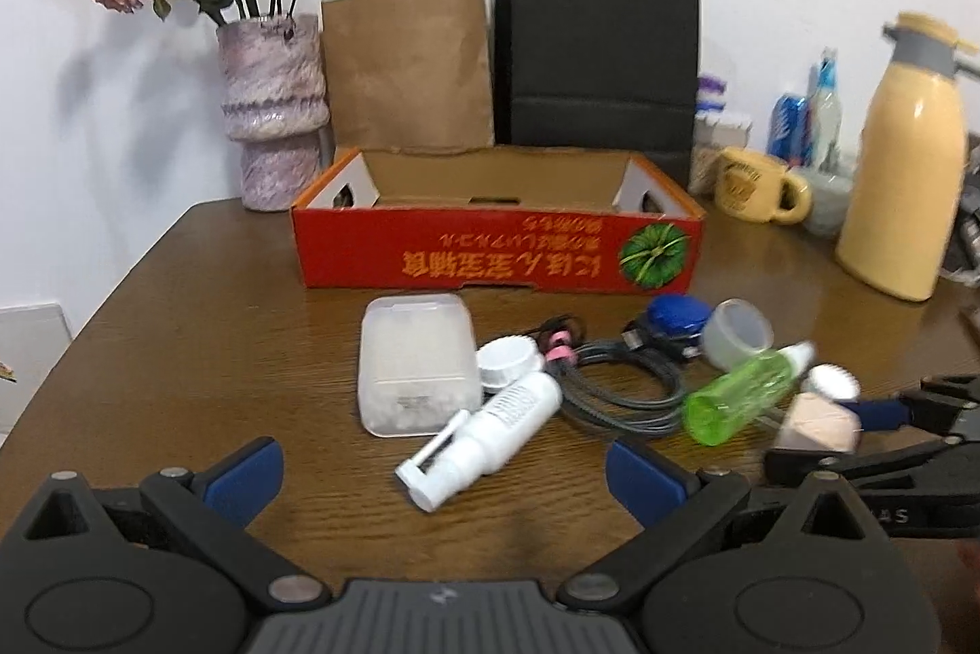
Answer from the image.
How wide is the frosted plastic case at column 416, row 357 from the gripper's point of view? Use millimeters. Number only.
62
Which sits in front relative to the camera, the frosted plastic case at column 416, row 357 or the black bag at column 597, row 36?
frosted plastic case
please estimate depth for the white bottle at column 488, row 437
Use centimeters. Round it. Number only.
23
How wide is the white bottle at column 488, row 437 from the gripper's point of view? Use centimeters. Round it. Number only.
3
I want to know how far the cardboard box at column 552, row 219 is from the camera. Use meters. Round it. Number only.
0.37
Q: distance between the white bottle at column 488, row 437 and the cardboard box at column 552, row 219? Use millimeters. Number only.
196
